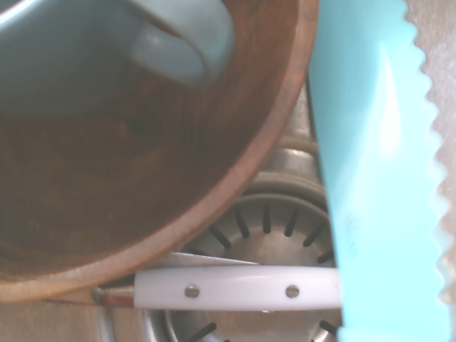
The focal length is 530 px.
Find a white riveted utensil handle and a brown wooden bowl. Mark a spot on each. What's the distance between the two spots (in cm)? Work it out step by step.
White riveted utensil handle: pixel (238, 288), depth ≈ 19.0 cm
Brown wooden bowl: pixel (105, 191), depth ≈ 19.6 cm
Difference across the image ≈ 6.1 cm
Depth difference = 19.6 − 19.0 = 0.6 cm
Total distance = √(difference across the image² + depth difference²) = √(6.1² + 0.6²) = 6.1 cm
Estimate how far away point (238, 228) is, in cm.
21.3
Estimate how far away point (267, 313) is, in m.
0.211
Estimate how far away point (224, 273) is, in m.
0.191
